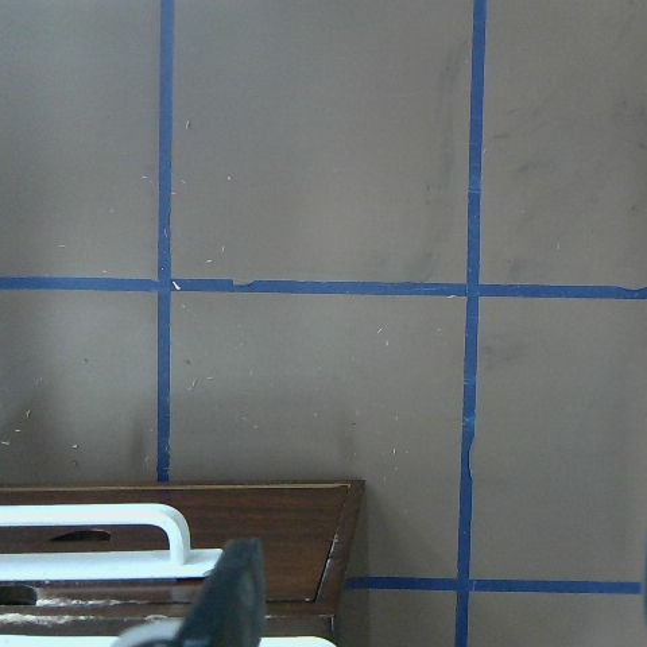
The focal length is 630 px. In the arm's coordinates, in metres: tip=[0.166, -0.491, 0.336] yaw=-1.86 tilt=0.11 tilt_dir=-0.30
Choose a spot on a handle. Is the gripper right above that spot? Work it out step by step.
Handle: pixel (175, 562)
Going straight down, the gripper lands at: (420, 401)
Offset right in the image ≈ -0.145 m
Offset up in the image ≈ -0.073 m
Image right, in the arm's axes = (cos(yaw), sin(yaw)) = (cos(-1.86), sin(-1.86)) = (-0.285, -0.958)
Image up, in the arm's axes = (-sin(yaw), cos(yaw)) = (0.958, -0.285)
Move = offset right × image right + offset up × image up = -0.145 × (-0.285, -0.958) + (-0.073) × (0.958, -0.285) = (-0.029, 0.160) m
Goal = tip + move = (0.166, -0.491) + (-0.029, 0.160) = (0.137, -0.331) m
Distance to move = √((-0.029)² + 0.160²) = 0.163 m
Lined up (within 0.02 m)? 0.163 ≥ 0.02, so no
